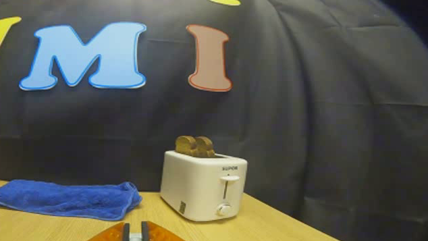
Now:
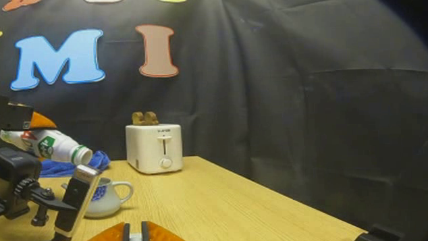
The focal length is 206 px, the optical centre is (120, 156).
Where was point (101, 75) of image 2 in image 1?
[140, 81]
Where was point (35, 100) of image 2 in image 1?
[48, 105]
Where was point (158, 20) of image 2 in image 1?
[211, 22]
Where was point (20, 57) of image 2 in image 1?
[38, 49]
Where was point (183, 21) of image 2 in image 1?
[238, 27]
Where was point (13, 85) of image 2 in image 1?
[23, 83]
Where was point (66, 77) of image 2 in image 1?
[94, 79]
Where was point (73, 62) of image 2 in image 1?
[104, 60]
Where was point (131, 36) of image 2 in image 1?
[179, 36]
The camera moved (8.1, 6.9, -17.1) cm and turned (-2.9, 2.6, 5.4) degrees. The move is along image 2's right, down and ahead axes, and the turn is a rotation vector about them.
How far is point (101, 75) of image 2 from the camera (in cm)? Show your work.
Same point in image 1: (140, 81)
Lens distortion: too large to triangulate
Estimated depth ≈ 71.4 cm
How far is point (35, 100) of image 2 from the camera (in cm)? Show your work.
Same point in image 1: (48, 105)
Lens distortion: too large to triangulate
Estimated depth ≈ 71.6 cm
